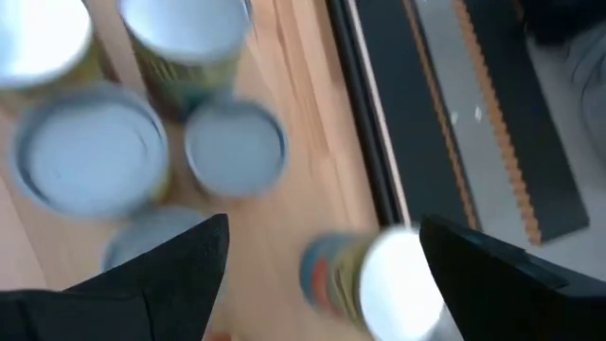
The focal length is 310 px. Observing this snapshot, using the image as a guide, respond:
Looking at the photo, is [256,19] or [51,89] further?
[256,19]

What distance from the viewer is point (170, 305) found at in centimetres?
6.8

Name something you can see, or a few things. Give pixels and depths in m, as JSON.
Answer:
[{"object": "seventh can", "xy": [379, 281], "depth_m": 0.182}]

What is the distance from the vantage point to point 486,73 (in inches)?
67.35

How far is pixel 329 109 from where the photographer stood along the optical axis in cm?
34.5

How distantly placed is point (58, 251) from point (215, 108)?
0.142 meters

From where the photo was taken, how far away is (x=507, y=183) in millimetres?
1570

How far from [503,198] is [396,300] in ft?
5.452

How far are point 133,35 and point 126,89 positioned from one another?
0.098 meters

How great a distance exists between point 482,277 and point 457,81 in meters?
1.806

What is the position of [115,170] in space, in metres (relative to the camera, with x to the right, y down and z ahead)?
(-0.093, -0.001, 0.153)

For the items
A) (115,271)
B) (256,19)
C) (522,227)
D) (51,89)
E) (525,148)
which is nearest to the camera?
(115,271)

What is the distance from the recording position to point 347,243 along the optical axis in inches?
8.84

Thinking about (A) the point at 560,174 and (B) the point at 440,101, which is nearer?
(B) the point at 440,101

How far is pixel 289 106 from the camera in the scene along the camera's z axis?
1.080 ft

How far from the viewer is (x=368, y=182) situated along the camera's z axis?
1.120 ft

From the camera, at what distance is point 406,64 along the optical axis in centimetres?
152.8

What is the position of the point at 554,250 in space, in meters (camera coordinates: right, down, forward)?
(1.311, 0.402, 1.570)
